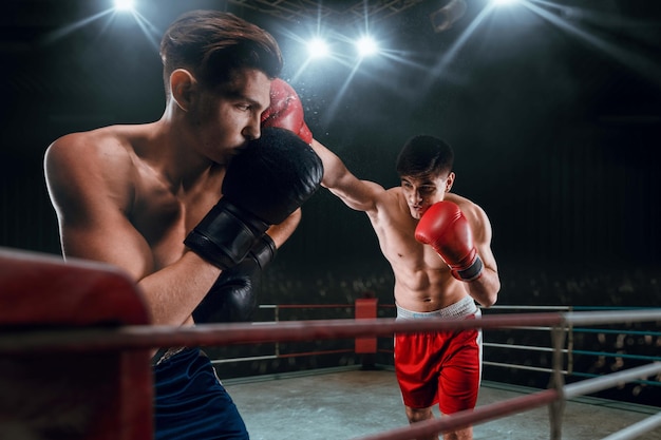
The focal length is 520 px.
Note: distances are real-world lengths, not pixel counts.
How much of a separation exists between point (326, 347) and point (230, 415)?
15.4 feet

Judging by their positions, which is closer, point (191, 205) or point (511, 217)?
point (191, 205)

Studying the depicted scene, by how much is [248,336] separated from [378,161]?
18.1ft

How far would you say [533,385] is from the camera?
459 cm

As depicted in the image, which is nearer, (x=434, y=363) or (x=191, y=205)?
(x=191, y=205)

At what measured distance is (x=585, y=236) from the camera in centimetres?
437

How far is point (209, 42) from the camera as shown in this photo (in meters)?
1.25

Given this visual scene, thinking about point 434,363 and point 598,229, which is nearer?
point 434,363

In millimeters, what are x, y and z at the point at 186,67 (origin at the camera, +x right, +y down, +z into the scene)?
(-344, -365, 1249)

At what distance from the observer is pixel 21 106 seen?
450 cm

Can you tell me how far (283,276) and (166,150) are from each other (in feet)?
14.4

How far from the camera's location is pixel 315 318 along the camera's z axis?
5.69 m

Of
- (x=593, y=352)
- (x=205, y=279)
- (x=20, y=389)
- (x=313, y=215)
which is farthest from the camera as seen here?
(x=313, y=215)

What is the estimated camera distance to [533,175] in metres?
4.71

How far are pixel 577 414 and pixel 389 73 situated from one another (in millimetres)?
3881

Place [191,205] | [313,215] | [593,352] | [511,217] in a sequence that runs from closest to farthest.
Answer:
1. [191,205]
2. [593,352]
3. [511,217]
4. [313,215]

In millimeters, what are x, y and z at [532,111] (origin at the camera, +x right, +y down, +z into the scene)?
(1850, -995, 4793)

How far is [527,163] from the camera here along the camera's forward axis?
15.6 ft

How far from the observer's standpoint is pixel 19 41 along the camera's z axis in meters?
4.42

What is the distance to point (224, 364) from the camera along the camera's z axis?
16.6 feet

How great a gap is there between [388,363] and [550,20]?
3838mm

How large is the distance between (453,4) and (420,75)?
111cm

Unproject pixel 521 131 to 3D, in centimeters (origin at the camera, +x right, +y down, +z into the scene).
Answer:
(176, -82, 484)
